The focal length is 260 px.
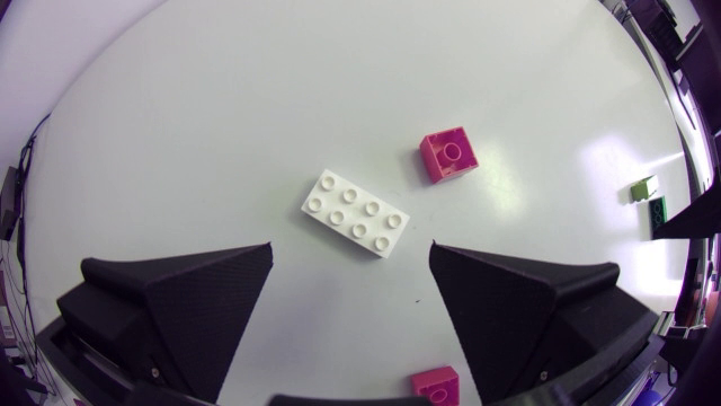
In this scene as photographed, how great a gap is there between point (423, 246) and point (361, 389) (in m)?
0.12

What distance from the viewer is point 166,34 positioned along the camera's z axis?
230 millimetres

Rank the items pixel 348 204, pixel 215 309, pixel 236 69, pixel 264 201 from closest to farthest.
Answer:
pixel 215 309 < pixel 348 204 < pixel 264 201 < pixel 236 69

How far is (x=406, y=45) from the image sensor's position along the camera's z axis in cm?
21.0

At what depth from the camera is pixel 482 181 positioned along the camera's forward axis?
0.18 metres

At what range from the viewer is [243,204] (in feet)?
0.59

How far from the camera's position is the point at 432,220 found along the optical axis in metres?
0.18

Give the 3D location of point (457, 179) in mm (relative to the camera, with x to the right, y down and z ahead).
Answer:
(83, -3, 182)

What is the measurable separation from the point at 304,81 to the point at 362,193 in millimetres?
110

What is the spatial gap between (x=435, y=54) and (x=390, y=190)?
13.7 cm

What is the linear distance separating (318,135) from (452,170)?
10.3 cm

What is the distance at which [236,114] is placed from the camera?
197mm

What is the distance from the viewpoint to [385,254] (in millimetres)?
154

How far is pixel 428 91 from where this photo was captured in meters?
0.20

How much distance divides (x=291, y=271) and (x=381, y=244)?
0.220 ft

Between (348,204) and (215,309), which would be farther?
(348,204)

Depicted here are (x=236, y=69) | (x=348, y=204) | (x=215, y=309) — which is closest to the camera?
(x=215, y=309)

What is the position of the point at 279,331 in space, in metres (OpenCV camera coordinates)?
(-0.050, 0.107, 0.160)

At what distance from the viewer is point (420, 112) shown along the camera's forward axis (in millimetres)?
195

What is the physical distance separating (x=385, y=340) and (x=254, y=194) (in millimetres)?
144

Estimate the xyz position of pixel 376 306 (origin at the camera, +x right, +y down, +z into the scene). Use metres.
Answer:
(0.020, 0.085, 0.164)

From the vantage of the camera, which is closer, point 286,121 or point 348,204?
point 348,204

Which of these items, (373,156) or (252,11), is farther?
(252,11)
